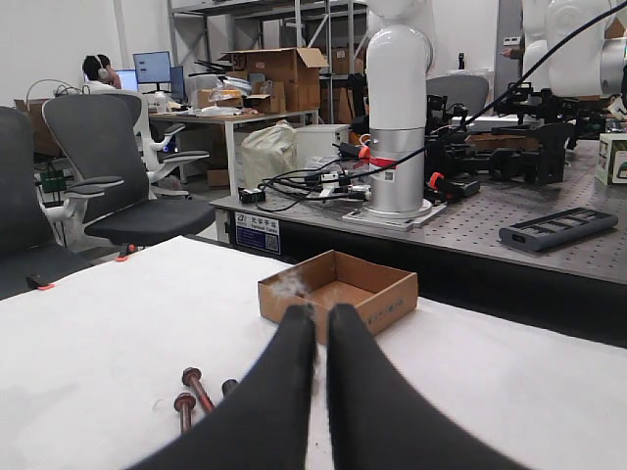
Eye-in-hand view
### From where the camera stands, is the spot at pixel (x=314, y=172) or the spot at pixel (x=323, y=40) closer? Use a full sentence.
Of the two, the spot at pixel (x=314, y=172) and the spot at pixel (x=323, y=40), the one nearest the camera is the spot at pixel (x=314, y=172).

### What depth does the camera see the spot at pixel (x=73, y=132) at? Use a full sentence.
In this image, the depth of the spot at pixel (x=73, y=132) is roughly 2074 mm.

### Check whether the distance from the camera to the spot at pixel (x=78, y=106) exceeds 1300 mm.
Yes

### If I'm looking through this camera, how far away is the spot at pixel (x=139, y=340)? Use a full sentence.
From the viewpoint of this photo, the spot at pixel (x=139, y=340) is 596 mm away.

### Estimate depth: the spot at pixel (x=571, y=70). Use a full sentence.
The distance between the lens and the spot at pixel (x=571, y=70) is 965 mm.

